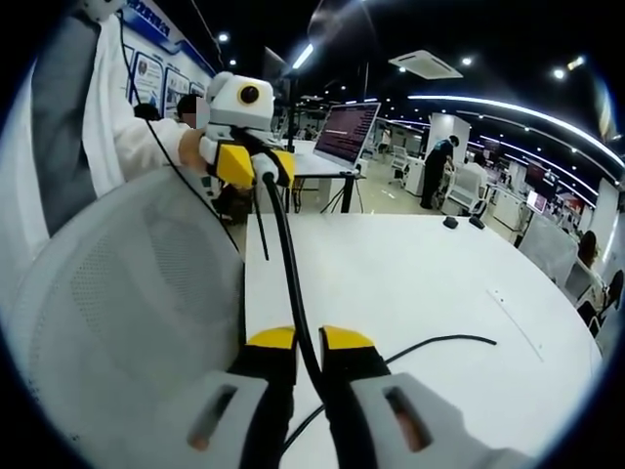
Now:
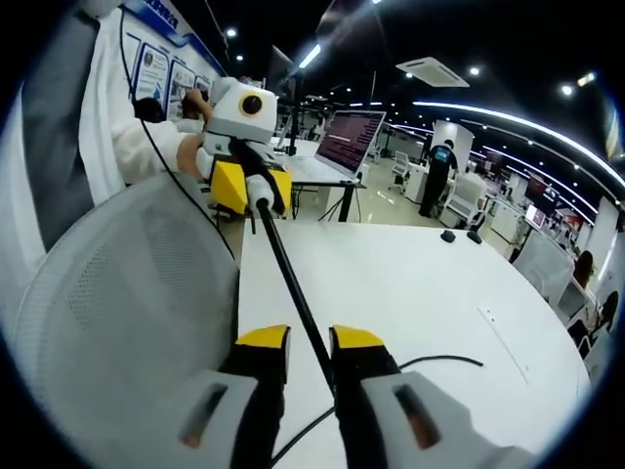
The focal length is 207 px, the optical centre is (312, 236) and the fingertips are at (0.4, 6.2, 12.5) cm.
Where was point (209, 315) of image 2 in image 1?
[215, 310]
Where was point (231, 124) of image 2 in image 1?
[231, 114]
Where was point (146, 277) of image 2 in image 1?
[150, 268]
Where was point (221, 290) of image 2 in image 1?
[226, 283]
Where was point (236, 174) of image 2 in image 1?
[241, 153]
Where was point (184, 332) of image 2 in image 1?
[189, 329]
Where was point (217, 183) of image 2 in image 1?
[223, 163]
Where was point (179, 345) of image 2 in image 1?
[184, 340]
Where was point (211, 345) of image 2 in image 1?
[218, 341]
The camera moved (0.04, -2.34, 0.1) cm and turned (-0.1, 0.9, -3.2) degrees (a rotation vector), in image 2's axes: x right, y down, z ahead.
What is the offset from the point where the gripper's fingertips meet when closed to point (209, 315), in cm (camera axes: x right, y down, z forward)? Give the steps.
Match in image 1: (215, 310)
Lens distortion: too large to triangulate
Depth by eye: about 27.3 cm
Right of the camera: about -15.8 cm
Down from the camera: about 12.0 cm
Offset = (right, down, depth) - fingertips = (-15.8, 12.0, 27.3) - (0.4, 6.2, 12.5) = (-16.2, 5.8, 14.8) cm
Is that point where the fingertips would close? no
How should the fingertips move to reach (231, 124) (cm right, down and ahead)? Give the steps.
Match in image 1: (231, 114)
Lens distortion: too large to triangulate
Depth by eye: about 17.7 cm
Right of the camera: about -8.2 cm
Down from the camera: about -11.5 cm
Offset = (right, down, depth) - fingertips = (-8.2, -11.5, 17.7) - (0.4, 6.2, 12.5) = (-8.6, -17.7, 5.2) cm
Is that point where the fingertips would close? no
